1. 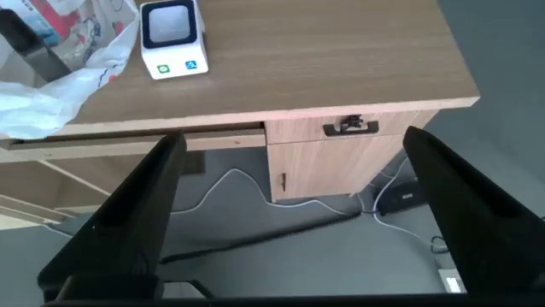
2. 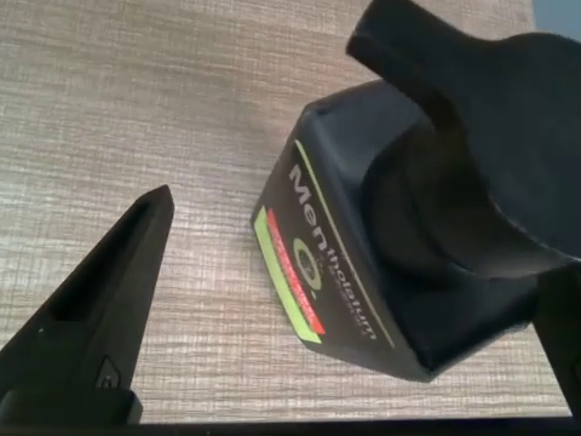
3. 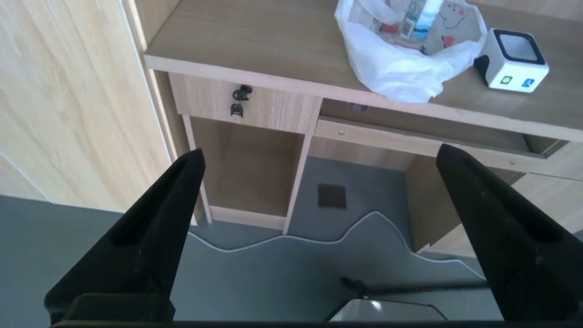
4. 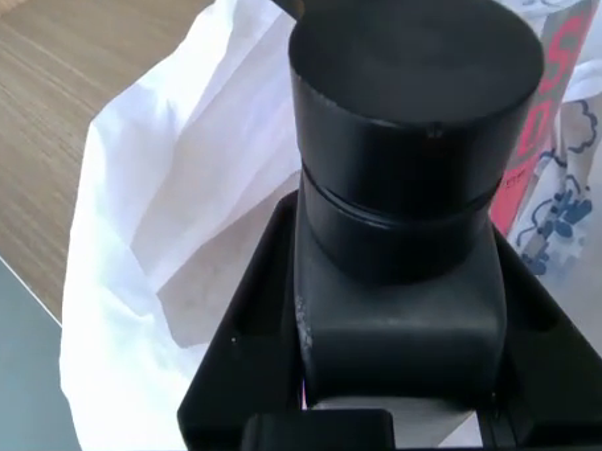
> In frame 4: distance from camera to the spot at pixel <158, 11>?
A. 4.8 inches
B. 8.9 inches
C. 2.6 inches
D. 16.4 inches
D
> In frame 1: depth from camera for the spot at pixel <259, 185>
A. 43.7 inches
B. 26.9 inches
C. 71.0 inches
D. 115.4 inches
A
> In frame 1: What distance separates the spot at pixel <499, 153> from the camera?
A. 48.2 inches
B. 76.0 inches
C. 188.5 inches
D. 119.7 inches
A
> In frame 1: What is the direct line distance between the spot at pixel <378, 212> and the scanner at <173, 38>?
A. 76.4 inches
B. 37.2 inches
B
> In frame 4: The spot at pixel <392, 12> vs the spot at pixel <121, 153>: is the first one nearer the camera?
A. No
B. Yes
B
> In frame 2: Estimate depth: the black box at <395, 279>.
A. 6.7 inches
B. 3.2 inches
B
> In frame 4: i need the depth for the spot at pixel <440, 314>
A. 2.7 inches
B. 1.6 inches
A
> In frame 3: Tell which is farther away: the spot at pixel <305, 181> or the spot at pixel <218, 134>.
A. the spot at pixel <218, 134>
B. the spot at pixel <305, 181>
B
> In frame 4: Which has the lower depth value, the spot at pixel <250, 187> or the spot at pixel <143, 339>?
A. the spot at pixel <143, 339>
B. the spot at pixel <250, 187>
A
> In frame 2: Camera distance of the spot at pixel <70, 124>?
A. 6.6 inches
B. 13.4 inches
A
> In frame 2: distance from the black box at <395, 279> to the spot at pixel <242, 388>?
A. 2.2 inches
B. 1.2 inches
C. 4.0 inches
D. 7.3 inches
C
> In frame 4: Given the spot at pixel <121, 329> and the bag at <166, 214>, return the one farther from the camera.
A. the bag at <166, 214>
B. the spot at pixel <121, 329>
A
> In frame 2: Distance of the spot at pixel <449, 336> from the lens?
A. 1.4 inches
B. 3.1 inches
B
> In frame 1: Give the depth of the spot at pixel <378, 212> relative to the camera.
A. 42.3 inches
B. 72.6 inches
A
